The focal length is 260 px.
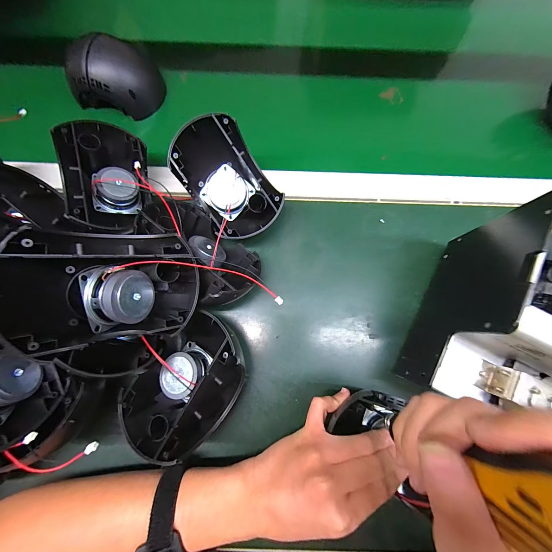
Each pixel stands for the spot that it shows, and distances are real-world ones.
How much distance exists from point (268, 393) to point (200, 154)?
0.928 ft

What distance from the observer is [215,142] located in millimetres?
302

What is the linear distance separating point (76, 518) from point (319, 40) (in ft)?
3.136

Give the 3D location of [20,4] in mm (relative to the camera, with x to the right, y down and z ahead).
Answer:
(-446, -473, 456)

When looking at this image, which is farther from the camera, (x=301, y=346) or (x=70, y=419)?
(x=301, y=346)

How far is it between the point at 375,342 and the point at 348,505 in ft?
0.539

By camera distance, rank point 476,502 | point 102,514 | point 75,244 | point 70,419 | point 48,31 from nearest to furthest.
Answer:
1. point 476,502
2. point 75,244
3. point 70,419
4. point 102,514
5. point 48,31

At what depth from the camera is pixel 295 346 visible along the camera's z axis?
0.315 m

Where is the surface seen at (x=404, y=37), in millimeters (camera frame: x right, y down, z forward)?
(305, -567, 621)

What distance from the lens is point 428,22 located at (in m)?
0.591

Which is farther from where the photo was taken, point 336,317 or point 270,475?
point 336,317

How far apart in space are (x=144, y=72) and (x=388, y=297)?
0.455 metres

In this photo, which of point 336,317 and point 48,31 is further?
point 48,31

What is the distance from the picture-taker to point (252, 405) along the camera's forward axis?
29.3cm

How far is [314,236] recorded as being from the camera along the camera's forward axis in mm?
348

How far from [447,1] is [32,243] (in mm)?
862

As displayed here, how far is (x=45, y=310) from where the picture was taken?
0.621 ft

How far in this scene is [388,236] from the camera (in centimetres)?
34.6

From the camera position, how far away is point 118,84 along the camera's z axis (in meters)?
0.352

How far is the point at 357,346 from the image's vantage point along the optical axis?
1.036 feet

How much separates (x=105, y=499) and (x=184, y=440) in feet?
0.427

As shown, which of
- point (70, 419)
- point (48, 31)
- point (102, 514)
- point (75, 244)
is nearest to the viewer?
point (75, 244)

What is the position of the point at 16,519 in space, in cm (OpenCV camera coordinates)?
(-22.7, 21.2, 22.8)
